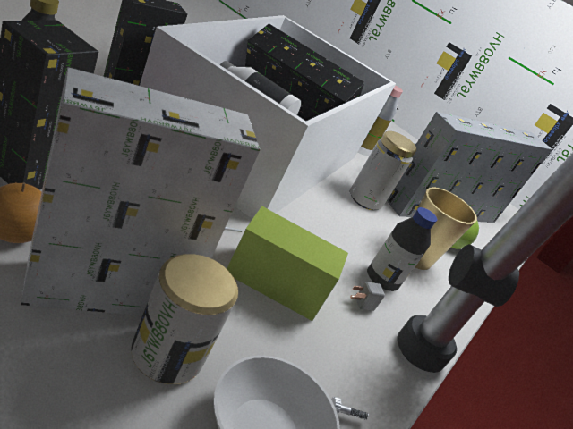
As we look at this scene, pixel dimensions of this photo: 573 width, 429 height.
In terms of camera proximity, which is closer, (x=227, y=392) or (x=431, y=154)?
(x=227, y=392)

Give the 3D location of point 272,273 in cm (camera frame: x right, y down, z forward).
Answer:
(-1.7, 7.1, 67.0)

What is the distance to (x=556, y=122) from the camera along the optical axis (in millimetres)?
1170

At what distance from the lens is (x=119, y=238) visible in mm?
511

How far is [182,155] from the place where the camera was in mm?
470

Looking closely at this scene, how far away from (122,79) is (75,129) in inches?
18.28

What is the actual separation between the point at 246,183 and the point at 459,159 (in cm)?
39.4

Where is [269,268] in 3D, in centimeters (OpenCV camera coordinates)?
(-2.0, 6.5, 66.8)

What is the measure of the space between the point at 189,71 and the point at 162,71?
0.154 ft

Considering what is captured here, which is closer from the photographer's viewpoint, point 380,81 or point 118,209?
point 118,209

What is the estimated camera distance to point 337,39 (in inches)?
55.11

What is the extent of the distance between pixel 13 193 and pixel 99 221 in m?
0.135

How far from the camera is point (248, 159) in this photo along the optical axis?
48.9 cm

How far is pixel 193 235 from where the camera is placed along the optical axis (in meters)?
0.530

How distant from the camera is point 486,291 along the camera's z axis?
2.063 feet

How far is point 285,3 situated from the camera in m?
1.457

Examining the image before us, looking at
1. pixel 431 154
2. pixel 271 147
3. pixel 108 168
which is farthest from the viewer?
pixel 431 154
